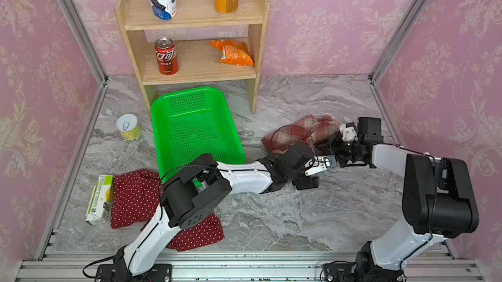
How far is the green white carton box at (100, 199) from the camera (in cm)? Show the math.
Edges: (96, 225), (104, 173)
Physical size ≈ 15.0 cm
Size in the image = √((104 - 96)² + (225 - 173)²) = 53 px
Focal length ≈ 280 px
Depth = focal length × physical size / size in the image = 280 × 15.0 / 53 = 79.2 cm
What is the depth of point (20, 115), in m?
0.780
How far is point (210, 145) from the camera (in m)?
1.006
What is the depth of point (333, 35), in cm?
110.0
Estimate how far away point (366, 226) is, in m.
0.843
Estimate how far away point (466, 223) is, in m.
0.468
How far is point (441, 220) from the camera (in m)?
0.470
